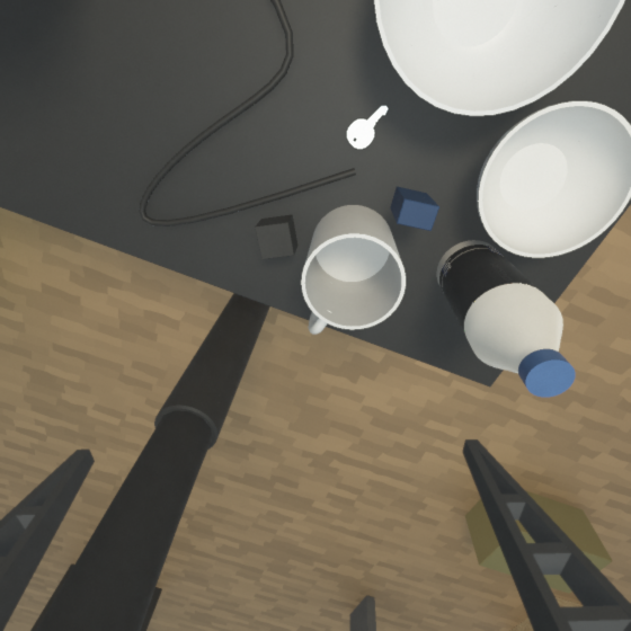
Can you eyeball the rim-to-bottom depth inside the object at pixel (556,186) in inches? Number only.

1.8

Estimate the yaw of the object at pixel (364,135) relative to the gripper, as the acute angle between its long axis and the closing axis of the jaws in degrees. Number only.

43

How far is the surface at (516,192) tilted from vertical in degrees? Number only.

90

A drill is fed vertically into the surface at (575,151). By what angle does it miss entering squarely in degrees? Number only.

40

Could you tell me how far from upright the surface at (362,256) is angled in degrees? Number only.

90

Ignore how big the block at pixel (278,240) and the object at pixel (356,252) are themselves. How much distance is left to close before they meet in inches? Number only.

0.6

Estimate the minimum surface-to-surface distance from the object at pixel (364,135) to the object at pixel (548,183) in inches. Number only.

3.9

